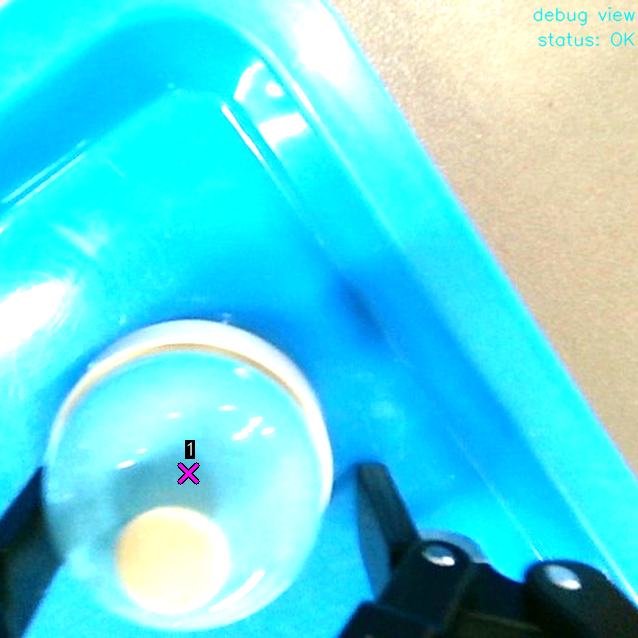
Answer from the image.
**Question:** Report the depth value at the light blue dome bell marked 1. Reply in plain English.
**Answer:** It's 0.111m away.

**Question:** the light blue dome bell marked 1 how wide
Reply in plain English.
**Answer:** Roughly 0.056m.

